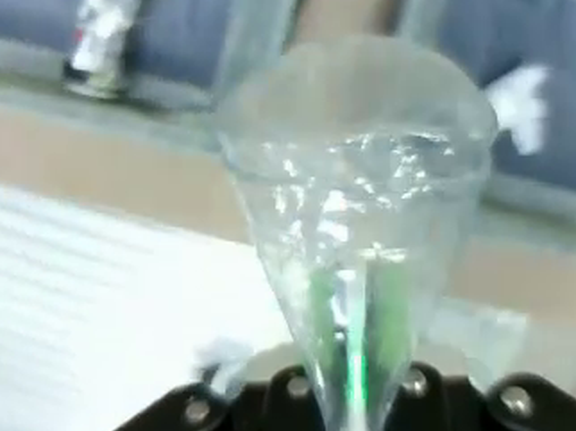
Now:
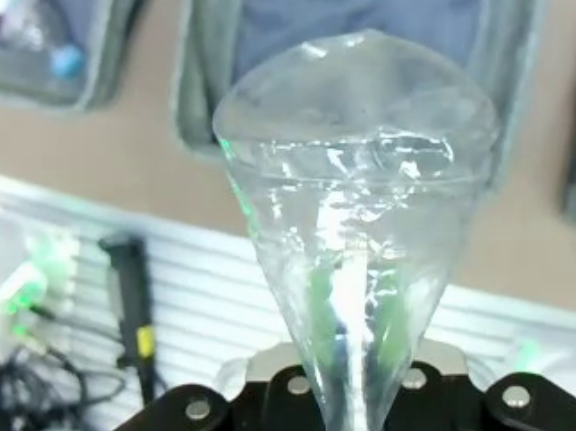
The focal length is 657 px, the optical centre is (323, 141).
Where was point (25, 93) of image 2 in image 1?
out of view
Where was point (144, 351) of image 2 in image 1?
out of view
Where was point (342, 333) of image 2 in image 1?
moved
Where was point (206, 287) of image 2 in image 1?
out of view
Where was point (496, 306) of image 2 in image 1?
hidden
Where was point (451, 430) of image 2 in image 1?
on the gripper
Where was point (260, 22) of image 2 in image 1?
out of view
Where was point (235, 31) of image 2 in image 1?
out of view
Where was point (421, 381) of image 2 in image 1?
on the gripper
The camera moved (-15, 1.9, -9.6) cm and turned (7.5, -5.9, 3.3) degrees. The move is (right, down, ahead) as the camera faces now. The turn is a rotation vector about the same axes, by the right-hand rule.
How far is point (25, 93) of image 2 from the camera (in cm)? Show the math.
Match in image 1: out of view, so can't triangulate
Depth by eye: about 58.5 cm
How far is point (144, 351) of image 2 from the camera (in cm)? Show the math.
Match in image 1: out of view, so can't triangulate
Depth by eye: about 80.3 cm
